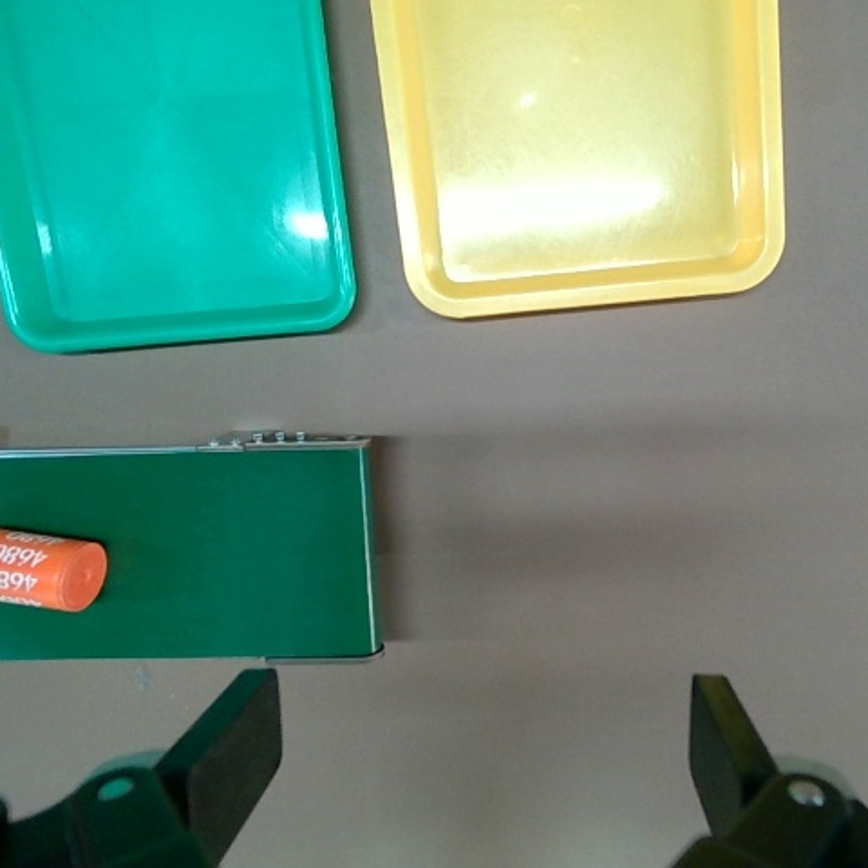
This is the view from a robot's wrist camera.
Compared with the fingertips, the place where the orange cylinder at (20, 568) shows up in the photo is higher.
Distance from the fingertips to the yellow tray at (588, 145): 42.9 cm.
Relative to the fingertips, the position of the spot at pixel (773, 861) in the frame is lower.
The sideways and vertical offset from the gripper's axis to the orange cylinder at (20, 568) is 32.3 cm to the left and 5.9 cm down.
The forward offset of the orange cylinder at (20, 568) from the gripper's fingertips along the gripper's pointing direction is 28.5 cm.
